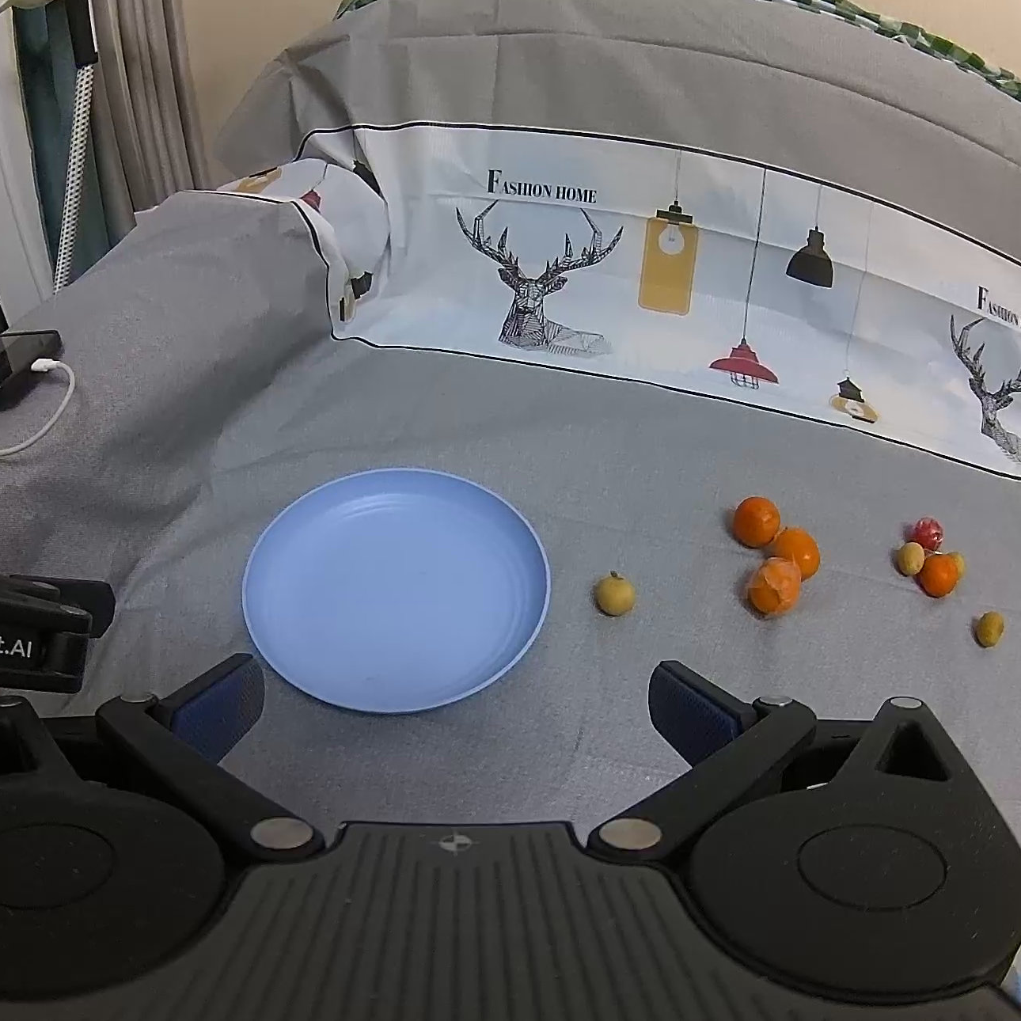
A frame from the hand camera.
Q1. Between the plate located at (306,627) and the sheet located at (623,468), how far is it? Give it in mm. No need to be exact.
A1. 284mm

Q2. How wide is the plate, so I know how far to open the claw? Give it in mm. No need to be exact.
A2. 199mm

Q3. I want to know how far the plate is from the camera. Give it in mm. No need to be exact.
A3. 369mm

